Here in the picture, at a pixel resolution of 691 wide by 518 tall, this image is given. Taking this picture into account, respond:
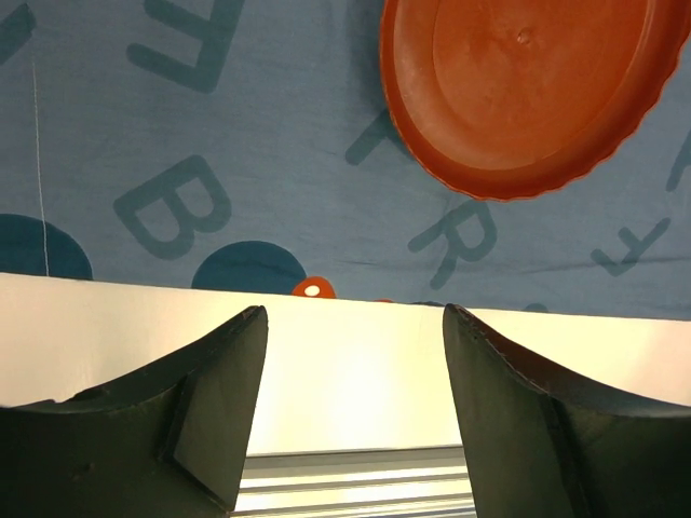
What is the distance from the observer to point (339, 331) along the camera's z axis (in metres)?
0.296

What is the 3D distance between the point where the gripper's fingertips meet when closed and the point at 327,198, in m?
0.114

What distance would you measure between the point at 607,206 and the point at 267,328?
256 mm

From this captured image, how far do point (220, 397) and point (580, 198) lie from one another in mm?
270

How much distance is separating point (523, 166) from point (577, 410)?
0.226 meters

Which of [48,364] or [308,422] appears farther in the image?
[308,422]

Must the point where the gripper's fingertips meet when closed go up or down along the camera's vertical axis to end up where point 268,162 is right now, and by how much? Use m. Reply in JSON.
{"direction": "up", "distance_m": 0.073}

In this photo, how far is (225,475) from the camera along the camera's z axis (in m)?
0.103

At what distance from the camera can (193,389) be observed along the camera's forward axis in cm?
8.4

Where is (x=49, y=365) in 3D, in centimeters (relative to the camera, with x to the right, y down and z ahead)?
(-19.2, 6.7, 26.5)

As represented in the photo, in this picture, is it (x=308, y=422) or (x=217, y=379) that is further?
(x=308, y=422)

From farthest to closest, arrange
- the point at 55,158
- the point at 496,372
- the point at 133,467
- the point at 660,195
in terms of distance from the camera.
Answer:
1. the point at 660,195
2. the point at 55,158
3. the point at 496,372
4. the point at 133,467

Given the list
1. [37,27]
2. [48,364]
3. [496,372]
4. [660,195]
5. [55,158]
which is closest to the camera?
[496,372]

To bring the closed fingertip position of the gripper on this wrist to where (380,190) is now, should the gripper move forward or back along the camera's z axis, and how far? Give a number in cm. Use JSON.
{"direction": "forward", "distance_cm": 10.3}

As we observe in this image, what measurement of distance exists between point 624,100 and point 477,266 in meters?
0.131

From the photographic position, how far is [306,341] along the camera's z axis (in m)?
0.294

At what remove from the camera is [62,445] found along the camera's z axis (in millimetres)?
51

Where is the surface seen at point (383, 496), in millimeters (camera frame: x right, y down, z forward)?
(31, 222, 391)

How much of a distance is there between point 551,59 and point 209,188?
20.3 centimetres

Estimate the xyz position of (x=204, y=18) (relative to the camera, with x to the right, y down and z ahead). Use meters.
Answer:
(-0.069, -0.113, 0.196)

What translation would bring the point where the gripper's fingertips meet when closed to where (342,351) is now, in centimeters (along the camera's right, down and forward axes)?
(-0.7, 4.7, 15.5)

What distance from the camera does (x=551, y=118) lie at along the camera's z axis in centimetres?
24.8

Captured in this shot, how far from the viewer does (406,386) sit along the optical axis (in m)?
0.333

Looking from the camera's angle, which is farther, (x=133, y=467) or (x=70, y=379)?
(x=70, y=379)

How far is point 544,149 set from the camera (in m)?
0.256

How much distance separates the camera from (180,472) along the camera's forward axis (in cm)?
7.8

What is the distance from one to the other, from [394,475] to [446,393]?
0.331 ft
